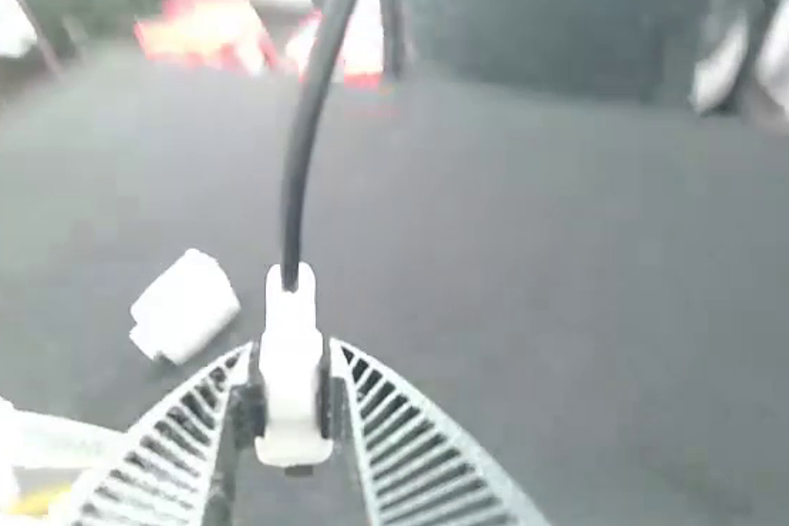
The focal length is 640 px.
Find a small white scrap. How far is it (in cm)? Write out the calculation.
Pixel: (191, 302)
Edges: (142, 351), (222, 271)
Size in the image = sqrt((222 - 142)^2 + (351 - 271)^2) = 113 px
Actual size: about 6.0 cm
Depth = focal length * actual size / size in the image = 640 * 6.0 / 113 = 34.0 cm
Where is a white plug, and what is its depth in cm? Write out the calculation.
Pixel: (292, 442)
Edges: (259, 368), (320, 362)
Size in the image = sqrt((320 - 259)^2 + (368 - 362)^2) = 61 px
Actual size: about 1.2 cm
Depth = focal length * actual size / size in the image = 640 * 1.2 / 61 = 12.6 cm
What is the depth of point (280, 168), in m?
0.501
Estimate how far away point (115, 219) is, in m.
0.494
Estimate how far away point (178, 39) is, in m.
1.814
